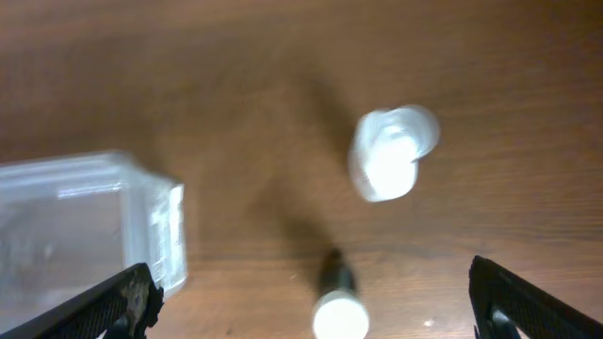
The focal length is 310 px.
- How far off is the point at 171,274 from the point at 402,97 (inches)? Round it. Answer in JSON.
- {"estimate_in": 11}
- Please tell me the depth of the point at 237,325 as seen from the camera. Answer in inches. Round it. Answer in JSON.
- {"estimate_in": 12}
- Quick check: how far is the point at 387,303 from the point at 237,325 (inches)? Round it. Answer in JSON.
- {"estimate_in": 6}
- Who's closer to the camera, the point at 390,135 or the point at 171,274? Answer in JSON.
- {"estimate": "point at 390,135"}
